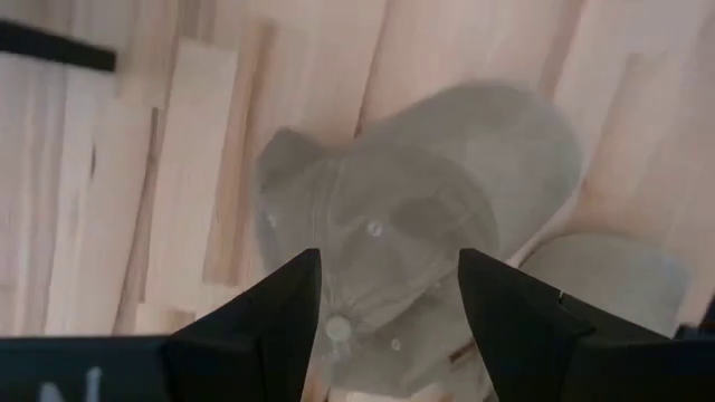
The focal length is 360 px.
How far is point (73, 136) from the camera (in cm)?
25.6
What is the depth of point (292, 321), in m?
0.075
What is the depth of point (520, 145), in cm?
23.9
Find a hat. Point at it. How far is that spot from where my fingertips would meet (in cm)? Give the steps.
Where the fingertips would meet: at (394, 267), depth ≈ 11.0 cm
Hat: at (453, 179), depth ≈ 23.3 cm
Ahead = object depth − fingertip depth = 23.3 − 11.0 = 12.3 cm
Right of the fingertips ≈ 4.9 cm
Down from the fingertips ≈ -3.5 cm
Total distance = √(ahead² + right² + down²) = √(12.3² + 4.9² + (-3.5)²) = 13.7 cm
